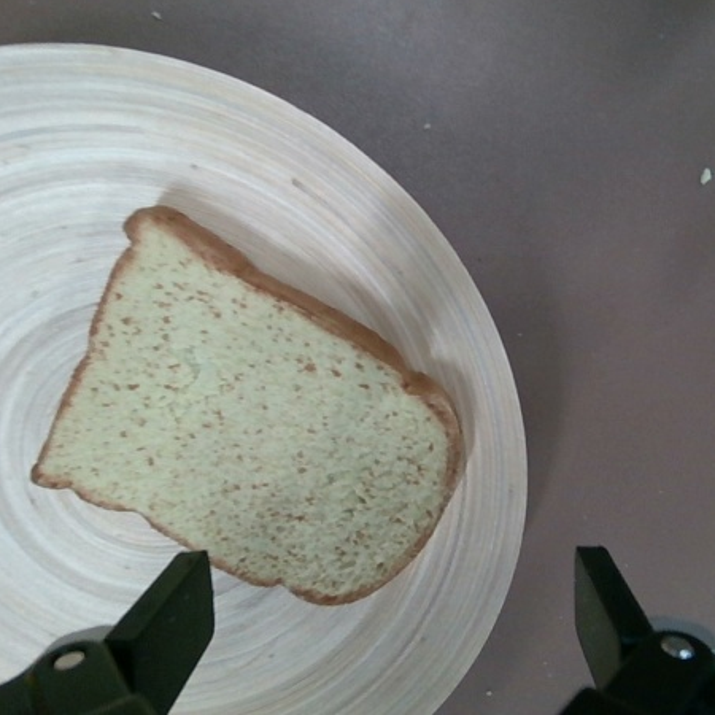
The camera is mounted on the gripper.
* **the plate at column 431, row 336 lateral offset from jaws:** right: 1.0 cm
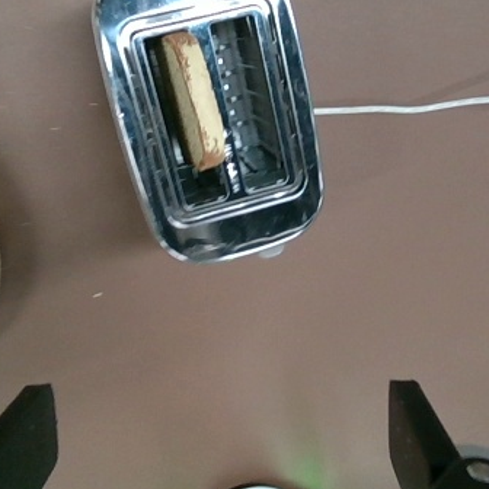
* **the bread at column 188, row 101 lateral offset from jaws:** left: 4.2 cm
